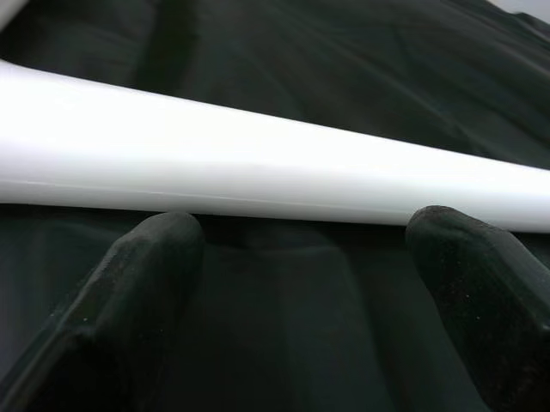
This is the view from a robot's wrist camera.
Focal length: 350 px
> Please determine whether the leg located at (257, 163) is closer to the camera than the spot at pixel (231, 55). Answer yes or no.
Yes.
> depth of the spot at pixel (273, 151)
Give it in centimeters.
13.2cm.
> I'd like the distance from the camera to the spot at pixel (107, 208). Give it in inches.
5.1in.
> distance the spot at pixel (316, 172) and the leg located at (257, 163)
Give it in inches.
0.9in.
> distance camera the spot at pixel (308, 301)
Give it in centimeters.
14.2cm.
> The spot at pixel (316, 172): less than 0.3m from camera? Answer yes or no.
Yes.
